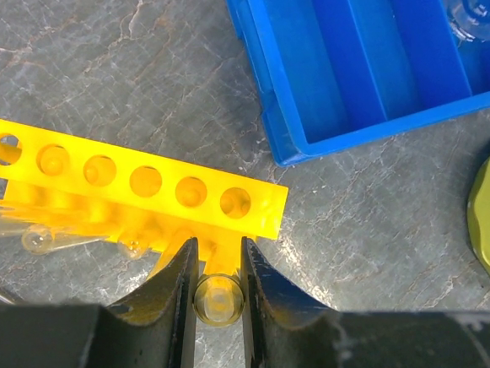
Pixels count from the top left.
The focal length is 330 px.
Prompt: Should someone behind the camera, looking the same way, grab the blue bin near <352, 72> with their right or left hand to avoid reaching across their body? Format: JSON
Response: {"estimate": "right"}

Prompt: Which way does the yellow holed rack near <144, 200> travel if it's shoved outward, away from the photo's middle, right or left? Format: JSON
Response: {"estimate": "left"}

